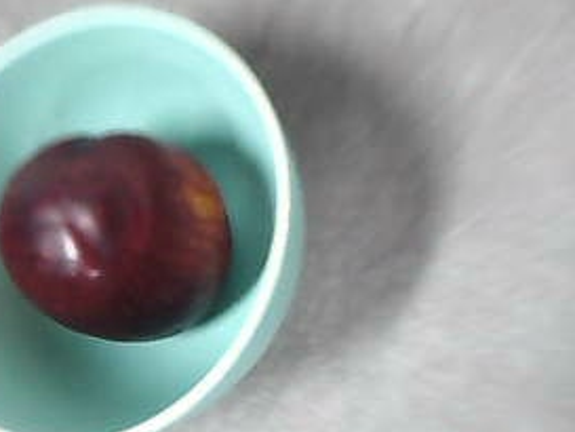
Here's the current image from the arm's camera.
**I want the one farther from the camera, the surface at (298,230) or the surface at (97,112).**
The surface at (97,112)

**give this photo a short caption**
fruit in a teal container

**What's the 3D distance the surface at (298,230) to the plum seen at (112,234), in millimeters? No need to be exact. Write numbers in words.**
Forty-nine millimetres

**The surface at (60,203) — depth, in millimeters? No need to be exact. Write numbers in words.**
Two hundred forty-one millimetres

**Depth of the plum seen at (112,234) from the viewer, in millimeters? No need to be exact. Write numbers in words.**
Two hundred thirty-eight millimetres

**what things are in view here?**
a dark red plum-like fruit, a teal bowl or cup, and a grey surface under it.

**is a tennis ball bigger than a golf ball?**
yes, a tennis ball is bigger than a golf ball.

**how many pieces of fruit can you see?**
there's just one piece of fruit.

